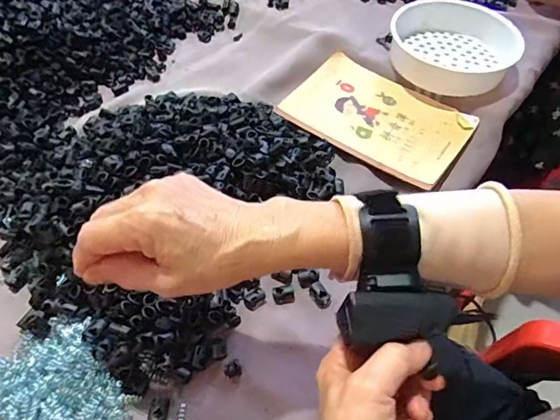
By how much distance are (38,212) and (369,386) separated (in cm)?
33.5

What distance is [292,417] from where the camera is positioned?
0.352 m

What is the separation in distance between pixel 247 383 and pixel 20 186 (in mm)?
303

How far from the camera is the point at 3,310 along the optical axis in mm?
398

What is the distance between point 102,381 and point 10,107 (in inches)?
13.36

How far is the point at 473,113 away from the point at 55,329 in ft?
1.683

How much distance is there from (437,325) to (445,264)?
0.125 ft

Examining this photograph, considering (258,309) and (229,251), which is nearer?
(229,251)

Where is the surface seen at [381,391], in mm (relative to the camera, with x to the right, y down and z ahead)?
(55, 99, 244)

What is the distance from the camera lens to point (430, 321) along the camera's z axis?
0.275m

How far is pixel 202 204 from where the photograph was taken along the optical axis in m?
0.275

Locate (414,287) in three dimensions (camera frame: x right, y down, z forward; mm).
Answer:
(83, 48, 278)

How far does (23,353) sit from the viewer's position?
365mm

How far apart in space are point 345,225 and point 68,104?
43.2 centimetres

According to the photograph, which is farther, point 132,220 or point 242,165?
point 242,165

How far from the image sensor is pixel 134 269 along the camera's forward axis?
10.56 inches

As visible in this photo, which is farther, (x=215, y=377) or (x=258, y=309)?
(x=258, y=309)

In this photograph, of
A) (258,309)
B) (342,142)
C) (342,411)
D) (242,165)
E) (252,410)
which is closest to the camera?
(342,411)

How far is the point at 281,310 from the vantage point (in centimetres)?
40.9

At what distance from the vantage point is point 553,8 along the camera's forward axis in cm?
69.9

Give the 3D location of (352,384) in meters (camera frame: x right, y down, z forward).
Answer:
(0.040, 0.097, 0.249)

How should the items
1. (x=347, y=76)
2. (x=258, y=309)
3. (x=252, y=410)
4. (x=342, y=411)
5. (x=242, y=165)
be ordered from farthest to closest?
1. (x=347, y=76)
2. (x=242, y=165)
3. (x=258, y=309)
4. (x=252, y=410)
5. (x=342, y=411)

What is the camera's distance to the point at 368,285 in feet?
0.920
